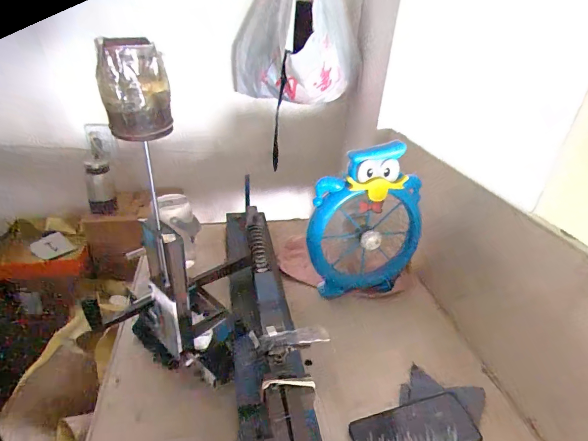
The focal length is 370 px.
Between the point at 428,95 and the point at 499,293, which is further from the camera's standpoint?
the point at 428,95

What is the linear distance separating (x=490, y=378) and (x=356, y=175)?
1.315 feet

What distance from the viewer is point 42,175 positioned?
3.902 feet

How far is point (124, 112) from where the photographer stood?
340 mm

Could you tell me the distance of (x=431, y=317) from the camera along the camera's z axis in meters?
0.69

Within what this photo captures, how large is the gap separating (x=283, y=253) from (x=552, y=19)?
1131mm

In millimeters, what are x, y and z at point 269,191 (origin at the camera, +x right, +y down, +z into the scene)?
(-102, -125, 1561)

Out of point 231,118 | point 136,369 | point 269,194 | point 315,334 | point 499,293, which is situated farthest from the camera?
point 269,194

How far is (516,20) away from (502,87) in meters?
0.19

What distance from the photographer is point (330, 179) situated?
667 millimetres

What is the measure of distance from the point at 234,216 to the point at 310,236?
30.0 centimetres

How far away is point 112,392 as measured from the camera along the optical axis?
1.835 ft

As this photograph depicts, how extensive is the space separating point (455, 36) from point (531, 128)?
52.6 cm

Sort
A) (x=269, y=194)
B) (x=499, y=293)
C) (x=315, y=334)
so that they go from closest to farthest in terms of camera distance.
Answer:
(x=315, y=334), (x=499, y=293), (x=269, y=194)

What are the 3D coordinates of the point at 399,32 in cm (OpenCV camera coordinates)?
(24.3, -43.3, 84.2)

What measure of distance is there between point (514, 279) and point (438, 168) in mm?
239

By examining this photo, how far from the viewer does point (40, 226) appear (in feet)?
4.06

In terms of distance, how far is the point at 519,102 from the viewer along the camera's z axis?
1.24 m

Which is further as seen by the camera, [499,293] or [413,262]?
[413,262]

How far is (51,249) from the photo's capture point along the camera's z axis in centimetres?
119.1

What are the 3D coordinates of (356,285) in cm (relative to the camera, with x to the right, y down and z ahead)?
(13.1, 13.6, 77.4)

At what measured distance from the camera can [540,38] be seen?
1170mm

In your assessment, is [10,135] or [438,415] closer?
[438,415]
